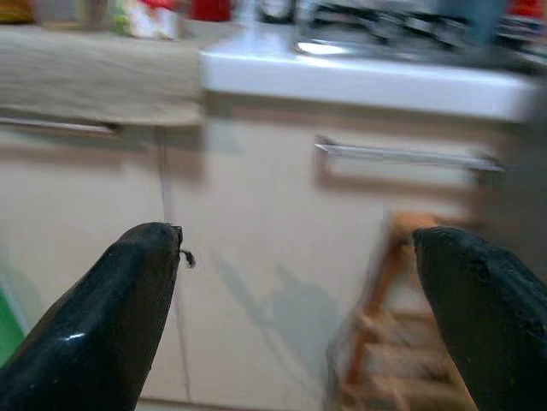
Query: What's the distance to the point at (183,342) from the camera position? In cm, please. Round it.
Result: Maybe 63 centimeters.
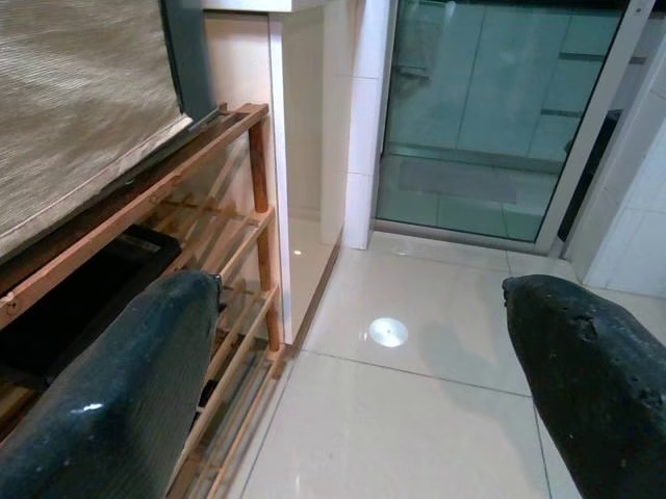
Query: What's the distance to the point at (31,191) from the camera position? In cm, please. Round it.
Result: Maybe 29 centimeters.
